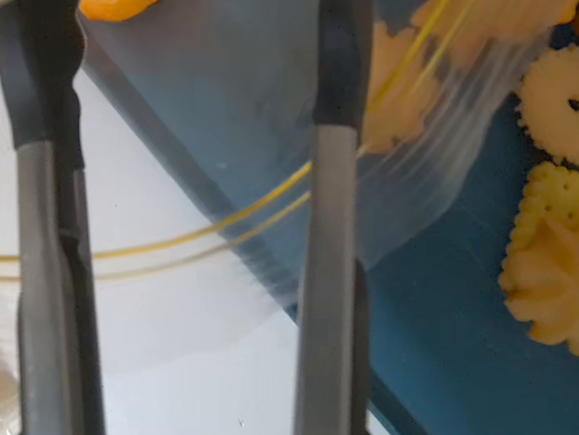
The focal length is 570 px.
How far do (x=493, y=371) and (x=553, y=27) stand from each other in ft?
0.412

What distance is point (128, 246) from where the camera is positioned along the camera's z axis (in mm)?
217

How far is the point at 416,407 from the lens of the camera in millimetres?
240

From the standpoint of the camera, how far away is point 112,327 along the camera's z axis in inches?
8.60

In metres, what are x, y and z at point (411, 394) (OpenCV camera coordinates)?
(0.043, 0.061, 0.239)

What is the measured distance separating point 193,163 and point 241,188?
0.068 feet

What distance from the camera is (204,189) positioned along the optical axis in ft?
0.722

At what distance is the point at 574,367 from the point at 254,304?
0.404 ft

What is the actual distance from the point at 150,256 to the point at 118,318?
2.6 cm

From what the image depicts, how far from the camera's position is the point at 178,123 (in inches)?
8.45

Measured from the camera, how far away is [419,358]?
23.9 cm

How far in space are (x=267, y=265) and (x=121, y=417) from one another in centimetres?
7.9

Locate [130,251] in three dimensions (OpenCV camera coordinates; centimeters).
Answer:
(-6.3, 1.2, 21.8)

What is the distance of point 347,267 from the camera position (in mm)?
80

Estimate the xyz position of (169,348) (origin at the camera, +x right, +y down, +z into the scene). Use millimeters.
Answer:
(-48, 46, 223)

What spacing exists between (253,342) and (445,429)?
7.8 cm

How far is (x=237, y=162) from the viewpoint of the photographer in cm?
22.1

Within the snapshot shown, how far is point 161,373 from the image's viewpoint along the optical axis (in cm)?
22.3
